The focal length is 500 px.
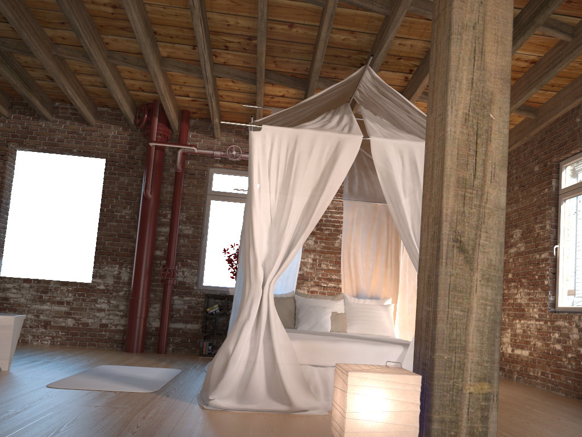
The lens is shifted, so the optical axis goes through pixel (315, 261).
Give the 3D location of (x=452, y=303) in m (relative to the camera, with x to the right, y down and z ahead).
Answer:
(0.57, 0.17, 2.10)

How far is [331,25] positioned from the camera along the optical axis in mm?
4475

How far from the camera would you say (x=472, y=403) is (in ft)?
6.82

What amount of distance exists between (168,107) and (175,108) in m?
0.45

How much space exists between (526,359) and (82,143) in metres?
6.62

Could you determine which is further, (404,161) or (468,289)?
(404,161)

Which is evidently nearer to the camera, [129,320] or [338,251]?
[129,320]

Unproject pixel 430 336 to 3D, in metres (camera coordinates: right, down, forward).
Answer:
(0.49, 0.32, 2.15)

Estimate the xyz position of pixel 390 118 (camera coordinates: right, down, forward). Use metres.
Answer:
(0.66, -1.27, 4.46)

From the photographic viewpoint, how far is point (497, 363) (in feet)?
6.90

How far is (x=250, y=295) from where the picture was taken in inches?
145

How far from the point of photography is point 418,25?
4834 mm

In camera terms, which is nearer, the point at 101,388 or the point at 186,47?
the point at 101,388

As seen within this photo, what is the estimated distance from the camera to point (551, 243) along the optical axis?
5.91m

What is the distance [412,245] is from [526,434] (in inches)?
60.4

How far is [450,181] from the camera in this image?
215 cm

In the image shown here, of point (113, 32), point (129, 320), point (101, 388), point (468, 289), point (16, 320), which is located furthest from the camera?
point (129, 320)

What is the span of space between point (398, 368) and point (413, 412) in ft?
0.91

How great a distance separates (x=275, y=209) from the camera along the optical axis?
150 inches

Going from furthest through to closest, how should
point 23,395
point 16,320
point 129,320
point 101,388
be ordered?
point 129,320 → point 16,320 → point 101,388 → point 23,395

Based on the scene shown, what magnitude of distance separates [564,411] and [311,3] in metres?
4.23

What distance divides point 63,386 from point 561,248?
530 centimetres

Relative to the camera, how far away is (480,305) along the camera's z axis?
2.12 meters
